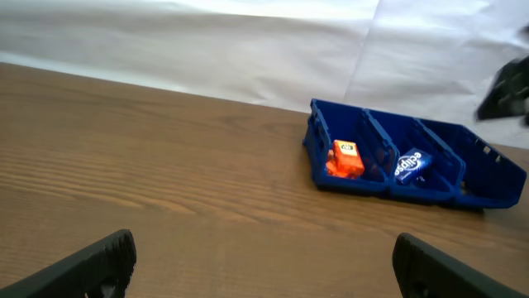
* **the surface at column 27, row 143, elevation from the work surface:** 0 centimetres
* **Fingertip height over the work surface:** 16 centimetres
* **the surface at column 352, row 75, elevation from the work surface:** 11 centimetres
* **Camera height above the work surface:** 25 centimetres
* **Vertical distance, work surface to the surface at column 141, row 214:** 0 centimetres
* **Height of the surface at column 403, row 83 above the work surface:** 11 centimetres
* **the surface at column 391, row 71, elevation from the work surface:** 13 centimetres
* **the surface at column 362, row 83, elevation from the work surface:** 9 centimetres
